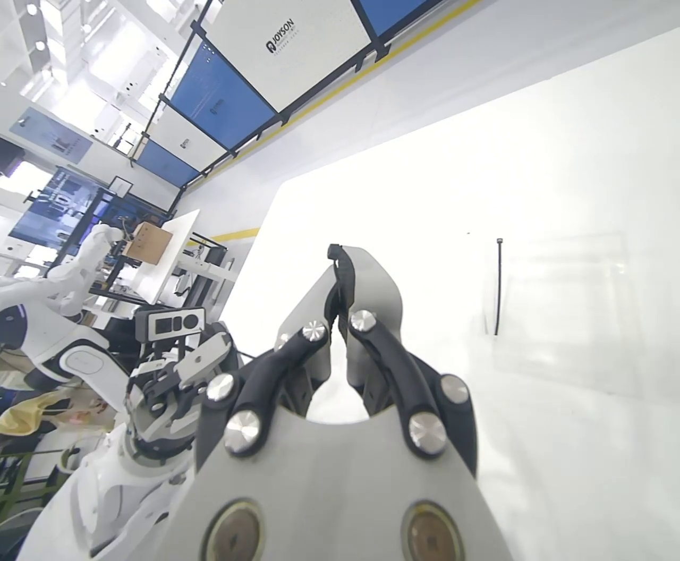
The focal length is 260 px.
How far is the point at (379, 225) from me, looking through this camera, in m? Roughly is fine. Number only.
0.40

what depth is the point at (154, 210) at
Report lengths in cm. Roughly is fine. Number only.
455

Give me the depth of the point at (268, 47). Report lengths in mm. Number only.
2191

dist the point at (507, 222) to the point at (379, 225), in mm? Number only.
178

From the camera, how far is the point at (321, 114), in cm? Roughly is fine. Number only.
227

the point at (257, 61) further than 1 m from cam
Yes.

